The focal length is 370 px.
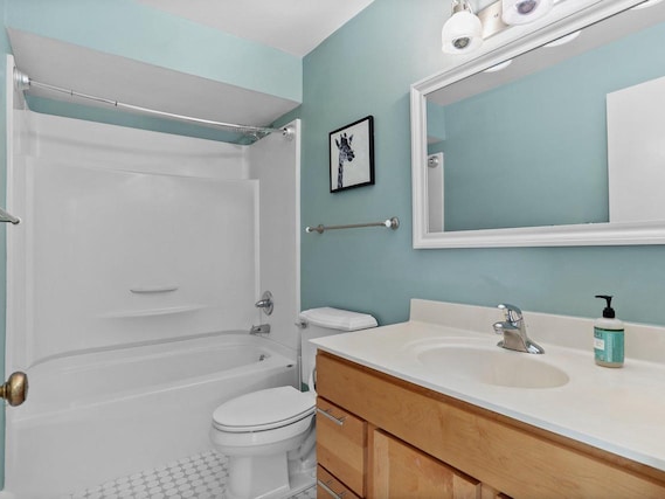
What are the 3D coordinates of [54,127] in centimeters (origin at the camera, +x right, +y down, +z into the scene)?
(-172, -75, 228)

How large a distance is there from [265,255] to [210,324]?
625mm

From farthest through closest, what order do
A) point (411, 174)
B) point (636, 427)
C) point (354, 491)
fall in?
point (411, 174), point (354, 491), point (636, 427)

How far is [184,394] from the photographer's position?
1834 mm

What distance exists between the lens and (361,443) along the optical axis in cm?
104

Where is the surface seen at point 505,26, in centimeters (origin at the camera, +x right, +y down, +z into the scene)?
(57, -74, 123)

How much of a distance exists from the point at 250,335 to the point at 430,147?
1.89 m

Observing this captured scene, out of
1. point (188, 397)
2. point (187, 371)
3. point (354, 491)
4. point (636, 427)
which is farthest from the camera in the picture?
point (187, 371)

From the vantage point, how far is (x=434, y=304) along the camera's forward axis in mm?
1447

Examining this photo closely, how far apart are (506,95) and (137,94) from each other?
1978 millimetres

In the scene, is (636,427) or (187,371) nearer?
(636,427)

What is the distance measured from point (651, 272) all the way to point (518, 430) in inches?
24.0

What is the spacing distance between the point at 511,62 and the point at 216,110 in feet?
5.99

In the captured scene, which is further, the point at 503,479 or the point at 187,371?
the point at 187,371

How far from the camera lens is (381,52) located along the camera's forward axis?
170cm

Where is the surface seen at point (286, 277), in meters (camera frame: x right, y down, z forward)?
(-0.30, 0.18, 2.43)

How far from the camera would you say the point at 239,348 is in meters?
2.66

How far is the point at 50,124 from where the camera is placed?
227 centimetres

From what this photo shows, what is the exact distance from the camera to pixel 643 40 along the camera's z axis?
38.8 inches

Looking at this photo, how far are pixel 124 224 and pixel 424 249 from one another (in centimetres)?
192

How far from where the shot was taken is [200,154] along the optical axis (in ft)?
9.17

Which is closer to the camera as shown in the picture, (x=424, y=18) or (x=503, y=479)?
(x=503, y=479)

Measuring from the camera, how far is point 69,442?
1599 millimetres
